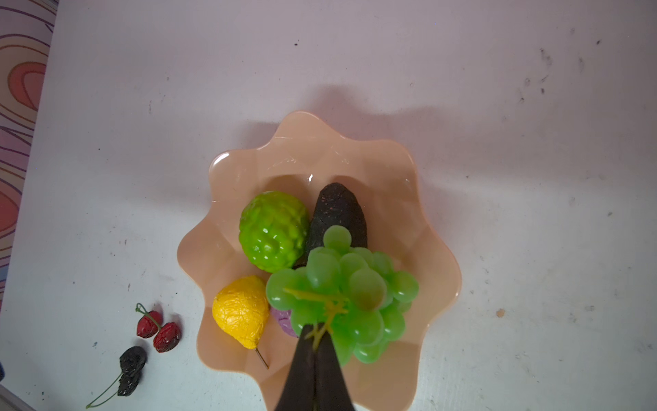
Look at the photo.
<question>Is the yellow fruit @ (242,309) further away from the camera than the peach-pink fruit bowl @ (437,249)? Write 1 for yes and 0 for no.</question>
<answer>1</answer>
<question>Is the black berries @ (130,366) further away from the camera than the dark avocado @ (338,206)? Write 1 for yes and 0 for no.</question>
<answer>1</answer>
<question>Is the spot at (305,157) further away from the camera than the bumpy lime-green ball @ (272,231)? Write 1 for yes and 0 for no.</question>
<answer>1</answer>
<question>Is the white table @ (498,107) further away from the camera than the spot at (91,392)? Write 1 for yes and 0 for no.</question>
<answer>0</answer>
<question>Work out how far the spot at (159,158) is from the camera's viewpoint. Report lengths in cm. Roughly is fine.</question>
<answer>35 centimeters</answer>
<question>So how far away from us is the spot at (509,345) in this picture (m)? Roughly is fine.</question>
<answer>0.20 meters</answer>
